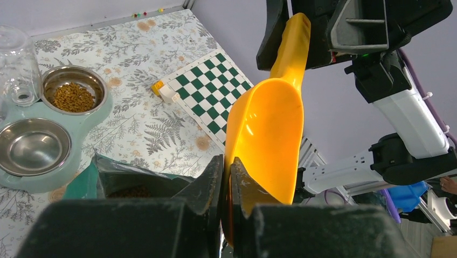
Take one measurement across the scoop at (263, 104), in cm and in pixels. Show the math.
Actual size ≈ 5.3 cm
Edges: (236, 101), (303, 110)
Size in the image = √((303 - 236)² + (110 - 101)²) = 68 px
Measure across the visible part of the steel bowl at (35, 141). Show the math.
Actual size ≈ 11.5 cm
Edges: (35, 118), (35, 175)
Size in the image = 175 - 118 = 57 px
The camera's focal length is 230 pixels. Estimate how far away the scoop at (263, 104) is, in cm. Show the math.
Distance = focal length × actual size / size in the image = 230 × 5.3 / 68 = 17.9 cm
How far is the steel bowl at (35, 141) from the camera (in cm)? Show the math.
Distance = focal length × actual size / size in the image = 230 × 11.5 / 57 = 46.4 cm
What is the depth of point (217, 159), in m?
0.133
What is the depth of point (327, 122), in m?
0.879
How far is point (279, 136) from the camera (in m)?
0.178
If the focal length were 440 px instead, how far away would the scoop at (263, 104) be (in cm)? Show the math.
Distance = focal length × actual size / size in the image = 440 × 5.3 / 68 = 34.3 cm
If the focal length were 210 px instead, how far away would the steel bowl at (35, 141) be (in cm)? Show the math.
Distance = focal length × actual size / size in the image = 210 × 11.5 / 57 = 42.4 cm
